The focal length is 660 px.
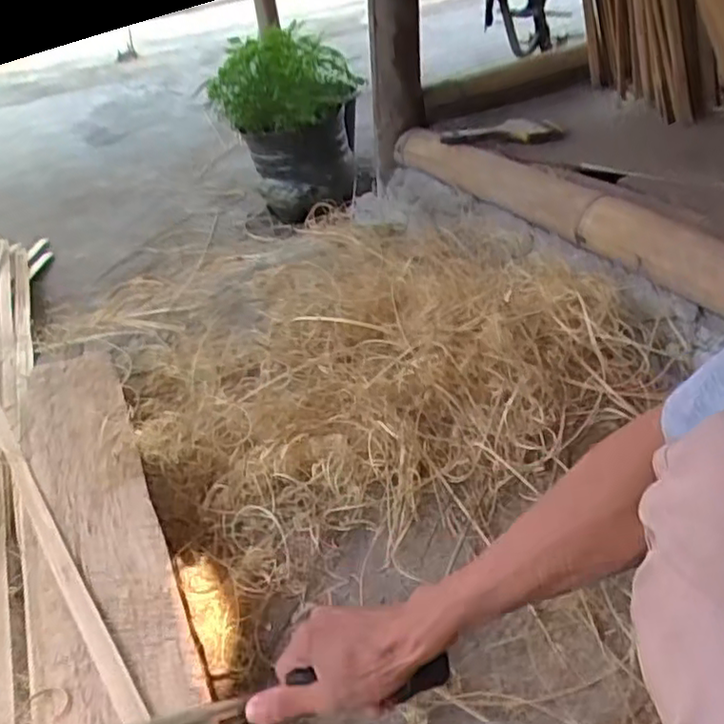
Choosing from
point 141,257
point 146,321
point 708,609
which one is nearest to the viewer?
point 708,609

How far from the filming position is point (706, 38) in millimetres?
1167

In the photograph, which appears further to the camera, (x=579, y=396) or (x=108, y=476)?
(x=579, y=396)

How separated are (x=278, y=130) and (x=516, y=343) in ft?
2.43

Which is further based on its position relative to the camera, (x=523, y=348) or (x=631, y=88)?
(x=631, y=88)

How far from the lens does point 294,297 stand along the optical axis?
961mm

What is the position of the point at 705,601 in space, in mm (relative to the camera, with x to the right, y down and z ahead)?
(88, 61, 169)

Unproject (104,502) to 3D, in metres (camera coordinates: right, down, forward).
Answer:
(-0.277, 0.151, 0.707)

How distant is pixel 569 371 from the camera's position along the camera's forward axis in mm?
847

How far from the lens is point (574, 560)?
427 millimetres

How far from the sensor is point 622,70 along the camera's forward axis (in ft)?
4.30

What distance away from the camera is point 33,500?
0.72 m

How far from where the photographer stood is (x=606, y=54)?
135.2cm

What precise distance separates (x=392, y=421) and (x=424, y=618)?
378 mm

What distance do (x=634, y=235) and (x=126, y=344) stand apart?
0.77 m

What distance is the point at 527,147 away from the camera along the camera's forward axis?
111.3 centimetres

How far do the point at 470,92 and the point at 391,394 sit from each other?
2.215 feet

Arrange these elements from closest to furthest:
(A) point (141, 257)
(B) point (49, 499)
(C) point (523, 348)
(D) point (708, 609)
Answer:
(D) point (708, 609) < (B) point (49, 499) < (C) point (523, 348) < (A) point (141, 257)

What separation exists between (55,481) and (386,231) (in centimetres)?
77.3

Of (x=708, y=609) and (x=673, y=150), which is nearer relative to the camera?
(x=708, y=609)

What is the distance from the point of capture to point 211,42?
2.50 m

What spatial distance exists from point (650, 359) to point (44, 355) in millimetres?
896

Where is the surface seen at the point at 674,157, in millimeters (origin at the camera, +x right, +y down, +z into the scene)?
(524, -342, 1101)
